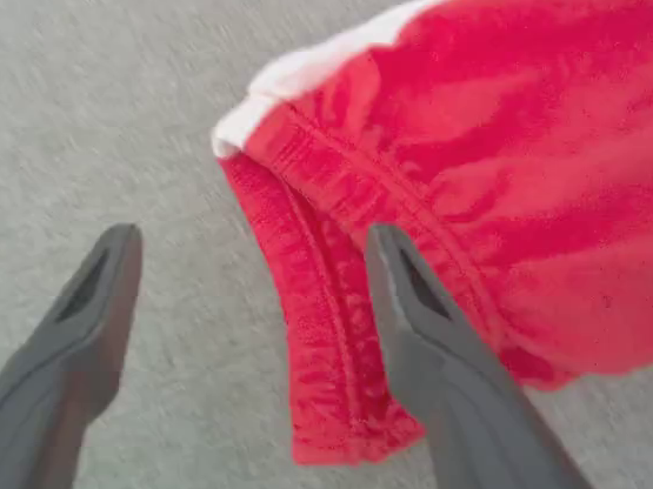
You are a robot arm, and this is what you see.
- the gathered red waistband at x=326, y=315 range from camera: 15.8 cm.
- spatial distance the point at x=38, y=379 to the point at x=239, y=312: 10.0 cm.
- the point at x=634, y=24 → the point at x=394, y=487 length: 17.9 cm.
